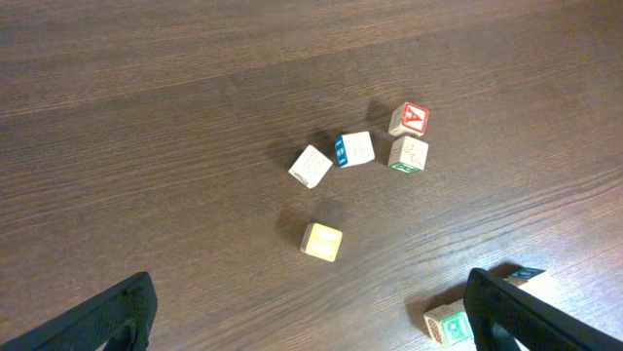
please estimate depth for point (128, 176)
Use mm.
306 millimeters.
How far away does point (568, 307) sit from the point where this was shot in mm?
394 millimeters.
what depth is point (327, 55) at
Use mm.
375 millimeters.
Depth of point (545, 129) from the viewer in mm?
432 millimeters.
Can you tell how far point (604, 295) is from the camera in mm?
409 millimeters.
Please report the distance between the lens and point (111, 145). Use mm.
306 millimeters.
Need depth of point (145, 335) from the camera. Use mm.
89 millimeters.
